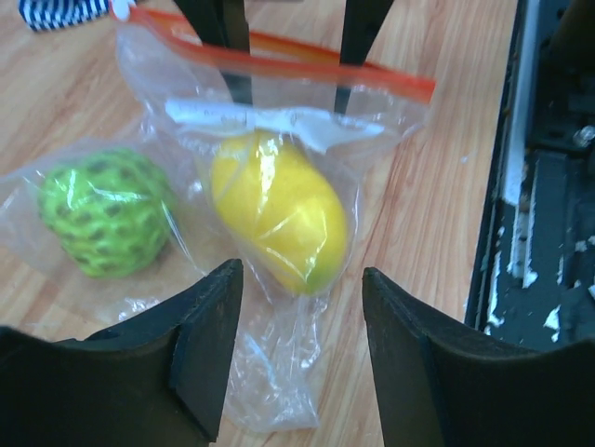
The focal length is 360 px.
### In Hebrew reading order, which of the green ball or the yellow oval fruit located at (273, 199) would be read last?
The green ball

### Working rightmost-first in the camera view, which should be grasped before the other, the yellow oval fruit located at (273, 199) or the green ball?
The yellow oval fruit

